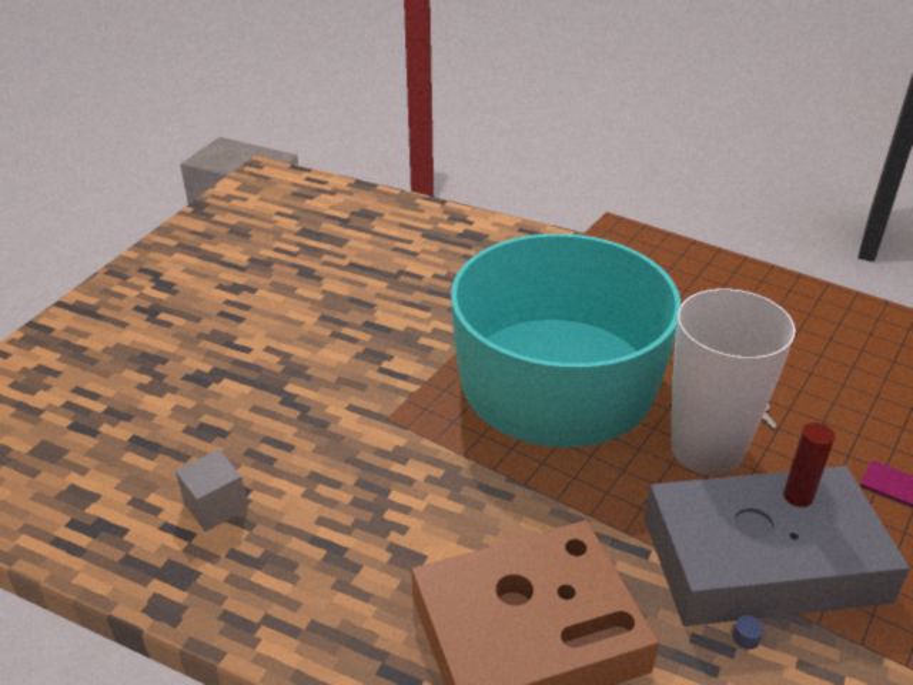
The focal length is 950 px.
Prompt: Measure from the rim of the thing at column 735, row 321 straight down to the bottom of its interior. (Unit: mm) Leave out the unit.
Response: 122

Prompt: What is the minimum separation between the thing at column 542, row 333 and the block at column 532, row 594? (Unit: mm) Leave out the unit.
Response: 98

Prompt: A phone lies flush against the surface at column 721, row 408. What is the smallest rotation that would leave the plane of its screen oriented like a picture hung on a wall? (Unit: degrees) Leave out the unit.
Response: 5

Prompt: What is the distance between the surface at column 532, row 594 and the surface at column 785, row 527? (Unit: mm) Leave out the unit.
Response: 181

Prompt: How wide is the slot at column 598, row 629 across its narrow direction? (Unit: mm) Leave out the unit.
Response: 16

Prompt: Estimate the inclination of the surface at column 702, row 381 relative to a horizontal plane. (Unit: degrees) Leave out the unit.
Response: 85

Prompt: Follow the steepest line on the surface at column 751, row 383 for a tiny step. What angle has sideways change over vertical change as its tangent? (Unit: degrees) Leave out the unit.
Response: 4

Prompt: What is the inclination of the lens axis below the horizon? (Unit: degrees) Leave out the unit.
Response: 38

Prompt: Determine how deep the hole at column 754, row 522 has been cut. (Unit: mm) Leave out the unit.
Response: 4

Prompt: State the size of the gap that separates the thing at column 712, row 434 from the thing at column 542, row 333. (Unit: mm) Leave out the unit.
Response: 10

